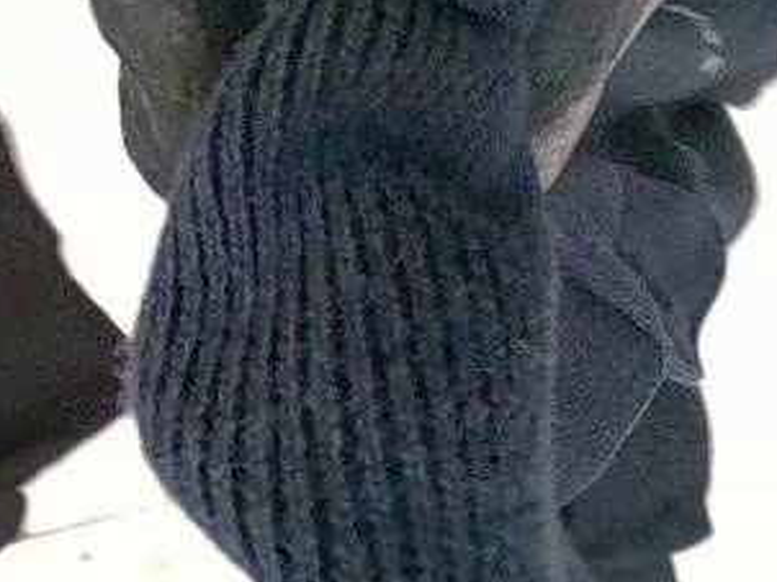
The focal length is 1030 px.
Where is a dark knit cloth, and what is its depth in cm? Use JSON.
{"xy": [346, 343], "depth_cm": 5.6}
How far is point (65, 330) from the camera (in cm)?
91.9
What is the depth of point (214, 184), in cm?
5.8
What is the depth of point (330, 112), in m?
0.056
